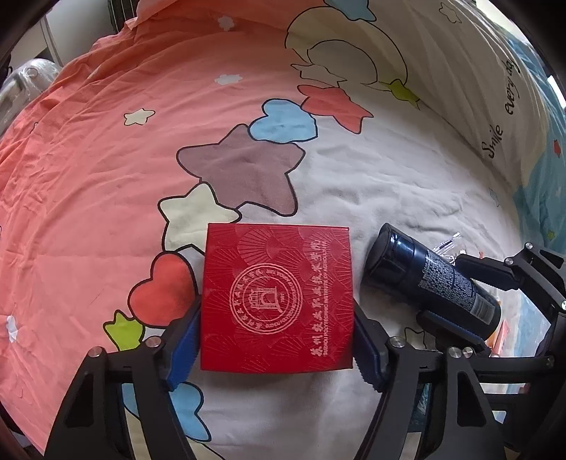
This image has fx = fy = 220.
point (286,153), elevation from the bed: 0 centimeters
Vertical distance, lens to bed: 13 centimeters
